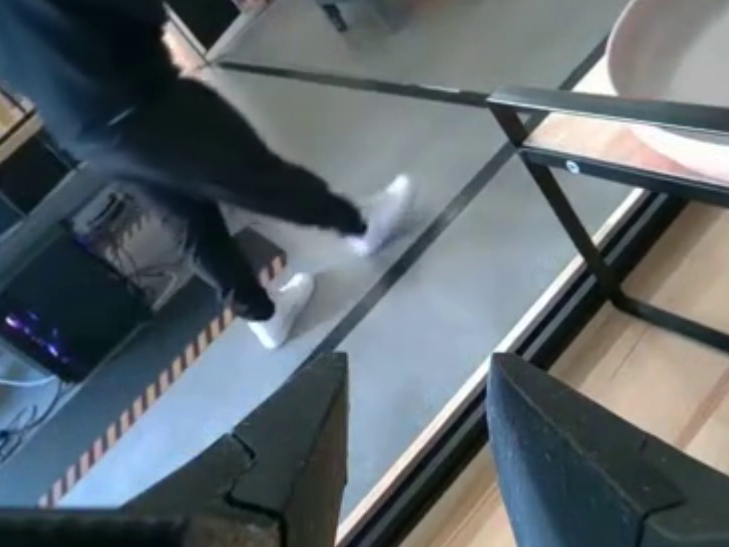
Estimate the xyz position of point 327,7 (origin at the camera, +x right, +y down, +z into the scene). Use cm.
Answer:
(-23.7, -168.7, 409.2)

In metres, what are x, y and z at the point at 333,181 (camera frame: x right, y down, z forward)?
(-0.131, -0.386, 2.722)

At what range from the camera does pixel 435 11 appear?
333.0 centimetres

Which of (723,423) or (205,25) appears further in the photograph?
(205,25)

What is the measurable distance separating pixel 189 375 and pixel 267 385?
44.6cm

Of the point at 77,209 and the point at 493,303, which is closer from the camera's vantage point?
the point at 493,303

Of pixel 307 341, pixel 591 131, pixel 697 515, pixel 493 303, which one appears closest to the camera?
pixel 697 515

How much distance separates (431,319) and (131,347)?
5.010 ft

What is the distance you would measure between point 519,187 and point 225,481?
2002 mm

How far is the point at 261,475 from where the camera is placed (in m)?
0.07

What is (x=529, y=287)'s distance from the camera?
1680 millimetres

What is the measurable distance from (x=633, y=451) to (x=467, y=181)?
214.0cm

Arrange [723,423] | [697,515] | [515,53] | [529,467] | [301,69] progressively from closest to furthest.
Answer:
[697,515], [529,467], [723,423], [515,53], [301,69]

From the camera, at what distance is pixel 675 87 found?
0.29 metres

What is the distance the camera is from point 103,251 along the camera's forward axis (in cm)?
294.1

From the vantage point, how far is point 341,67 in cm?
355.3

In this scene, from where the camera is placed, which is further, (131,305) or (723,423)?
(131,305)

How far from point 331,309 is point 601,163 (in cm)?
185.7

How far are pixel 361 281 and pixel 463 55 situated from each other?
127.7cm

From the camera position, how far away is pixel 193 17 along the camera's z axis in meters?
4.93

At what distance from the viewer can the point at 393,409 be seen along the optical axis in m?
1.67

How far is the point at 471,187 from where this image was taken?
2.13m

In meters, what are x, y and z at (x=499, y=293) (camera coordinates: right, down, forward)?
(0.358, 0.053, 1.724)
